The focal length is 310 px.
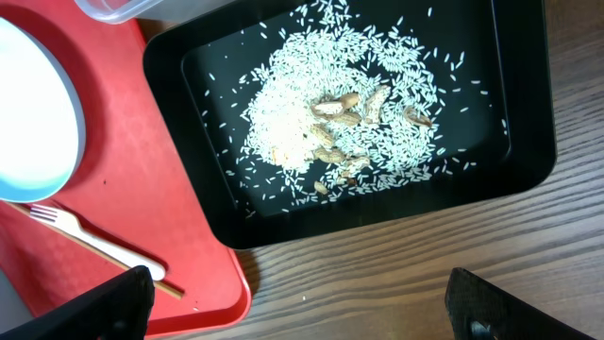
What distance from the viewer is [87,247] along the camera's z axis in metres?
0.342

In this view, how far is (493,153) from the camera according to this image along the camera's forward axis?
0.816 ft

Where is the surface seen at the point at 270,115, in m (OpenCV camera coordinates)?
(-0.025, -0.046, 0.264)

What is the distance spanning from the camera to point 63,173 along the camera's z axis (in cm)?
30.9

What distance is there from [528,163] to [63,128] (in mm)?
413

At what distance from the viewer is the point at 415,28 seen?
228mm

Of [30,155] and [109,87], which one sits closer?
[109,87]

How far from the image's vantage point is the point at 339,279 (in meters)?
0.312

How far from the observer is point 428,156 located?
0.843ft

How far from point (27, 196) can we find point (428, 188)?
39.9 cm

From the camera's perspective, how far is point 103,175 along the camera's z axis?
0.314 m

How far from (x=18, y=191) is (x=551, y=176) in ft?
1.675

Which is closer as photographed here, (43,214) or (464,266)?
(464,266)

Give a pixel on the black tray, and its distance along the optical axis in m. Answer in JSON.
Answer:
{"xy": [513, 104], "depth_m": 0.230}

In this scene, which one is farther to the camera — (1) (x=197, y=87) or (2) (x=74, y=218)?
(2) (x=74, y=218)

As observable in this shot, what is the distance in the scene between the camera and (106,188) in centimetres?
31.8

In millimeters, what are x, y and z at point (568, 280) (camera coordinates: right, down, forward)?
(244, 100, 274)

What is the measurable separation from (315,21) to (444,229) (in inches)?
8.31
